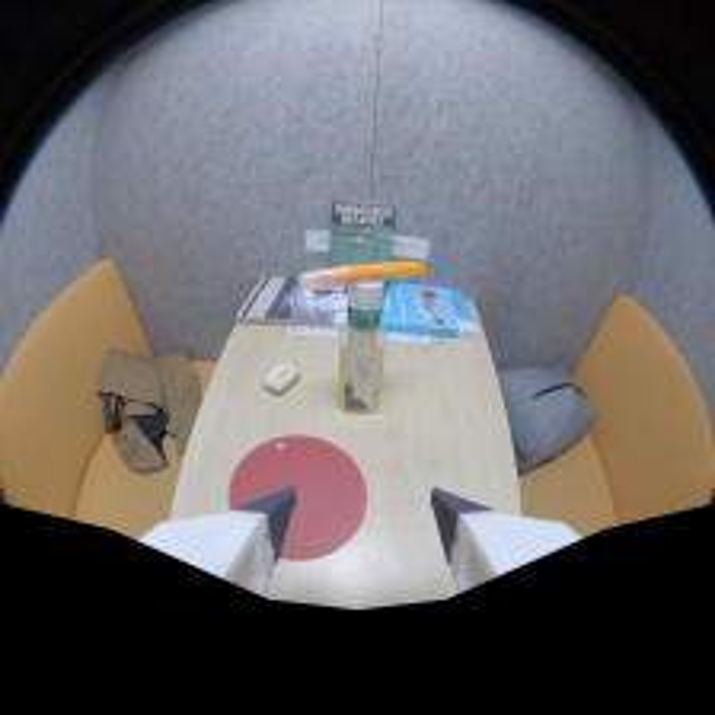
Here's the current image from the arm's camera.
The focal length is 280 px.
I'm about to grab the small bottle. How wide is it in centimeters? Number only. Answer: 5.4
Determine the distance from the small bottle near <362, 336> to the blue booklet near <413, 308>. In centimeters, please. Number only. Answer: 31.5
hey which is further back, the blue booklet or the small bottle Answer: blue booklet
